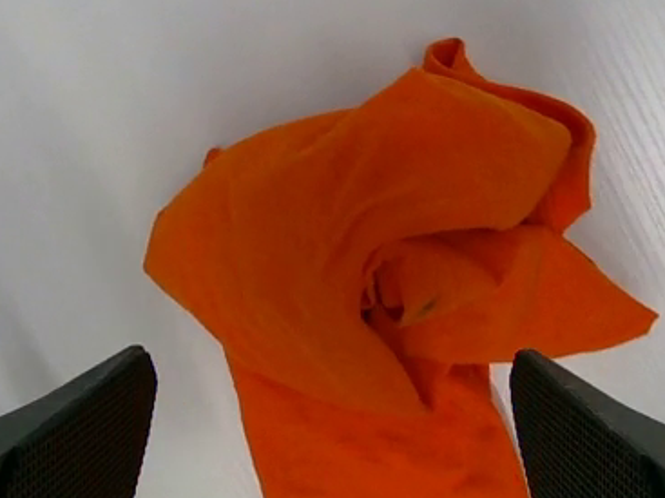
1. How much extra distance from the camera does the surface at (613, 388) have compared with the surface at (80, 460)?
22.0cm
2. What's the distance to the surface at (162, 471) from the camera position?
37.9cm
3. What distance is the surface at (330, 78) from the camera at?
33.7cm
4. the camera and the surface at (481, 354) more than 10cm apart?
yes
